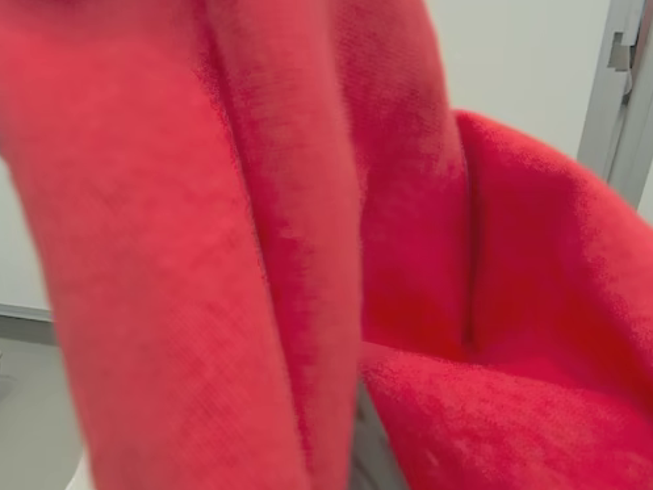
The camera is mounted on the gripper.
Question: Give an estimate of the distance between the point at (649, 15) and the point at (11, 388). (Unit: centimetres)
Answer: 91.6 centimetres

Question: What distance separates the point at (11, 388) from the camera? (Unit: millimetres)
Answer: 885 millimetres

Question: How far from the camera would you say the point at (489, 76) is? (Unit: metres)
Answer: 0.719 metres

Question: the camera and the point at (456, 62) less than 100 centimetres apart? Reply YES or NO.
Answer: YES

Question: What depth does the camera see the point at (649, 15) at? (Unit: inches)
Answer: 26.8 inches

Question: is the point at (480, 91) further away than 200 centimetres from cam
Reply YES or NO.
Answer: NO

